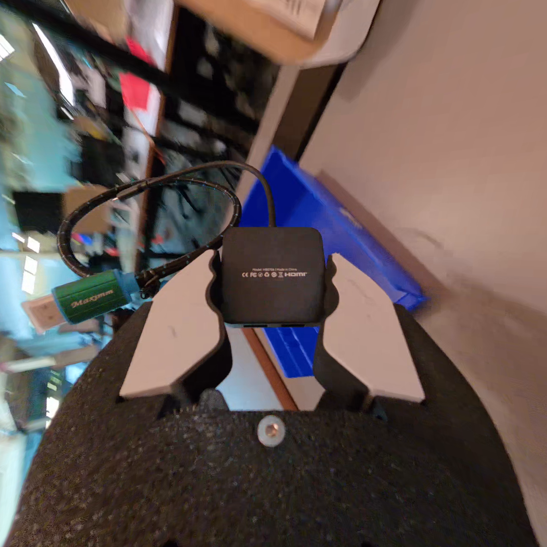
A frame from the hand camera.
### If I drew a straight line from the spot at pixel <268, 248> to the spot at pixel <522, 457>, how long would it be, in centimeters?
33.3 centimeters

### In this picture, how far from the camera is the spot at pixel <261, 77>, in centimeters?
169.1 centimeters

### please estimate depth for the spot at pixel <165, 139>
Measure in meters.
1.335 meters

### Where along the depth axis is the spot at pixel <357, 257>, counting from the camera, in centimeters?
36.0 centimeters

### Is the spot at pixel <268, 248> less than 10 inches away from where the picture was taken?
Yes

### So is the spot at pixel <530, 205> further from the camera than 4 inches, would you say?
Yes

